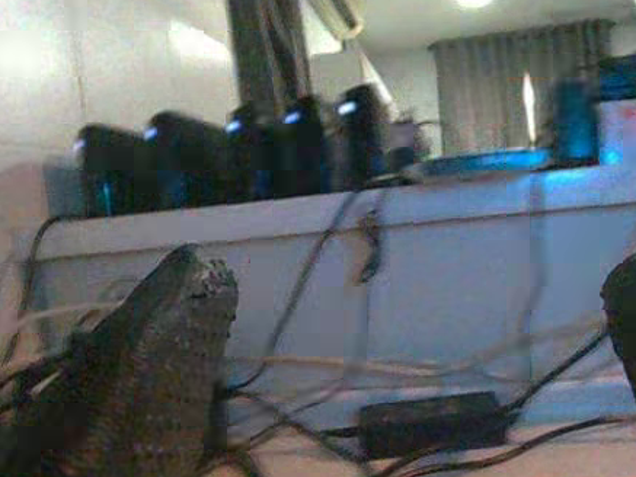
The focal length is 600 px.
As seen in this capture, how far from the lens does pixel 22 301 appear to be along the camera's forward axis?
644mm

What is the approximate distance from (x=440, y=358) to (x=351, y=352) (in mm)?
87

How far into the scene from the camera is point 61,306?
63.4 centimetres

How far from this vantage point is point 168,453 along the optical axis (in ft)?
0.250

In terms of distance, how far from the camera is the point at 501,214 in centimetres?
53.0

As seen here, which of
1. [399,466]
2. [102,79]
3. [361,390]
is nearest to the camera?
[399,466]

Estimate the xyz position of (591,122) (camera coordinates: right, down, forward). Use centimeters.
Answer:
(27.2, -11.5, 57.0)

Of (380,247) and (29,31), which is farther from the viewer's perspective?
(29,31)

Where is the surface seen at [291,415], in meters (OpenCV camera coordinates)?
(-0.025, 0.175, 0.589)

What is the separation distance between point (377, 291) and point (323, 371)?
0.323 ft

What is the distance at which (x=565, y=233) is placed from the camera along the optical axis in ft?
1.708

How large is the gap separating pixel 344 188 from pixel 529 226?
0.184 m

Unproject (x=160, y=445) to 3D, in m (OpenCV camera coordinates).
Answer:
(-0.019, 0.025, 0.074)

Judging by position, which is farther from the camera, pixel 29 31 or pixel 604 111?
pixel 29 31

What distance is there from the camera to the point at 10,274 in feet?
2.125

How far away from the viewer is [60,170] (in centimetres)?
73.9

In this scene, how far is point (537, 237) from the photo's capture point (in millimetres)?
527

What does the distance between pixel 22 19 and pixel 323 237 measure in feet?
1.487

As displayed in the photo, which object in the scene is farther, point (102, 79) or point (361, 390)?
point (102, 79)

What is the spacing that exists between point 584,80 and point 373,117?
21.4 cm

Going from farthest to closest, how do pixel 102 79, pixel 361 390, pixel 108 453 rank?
pixel 102 79
pixel 361 390
pixel 108 453

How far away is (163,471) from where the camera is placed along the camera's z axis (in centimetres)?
7.5
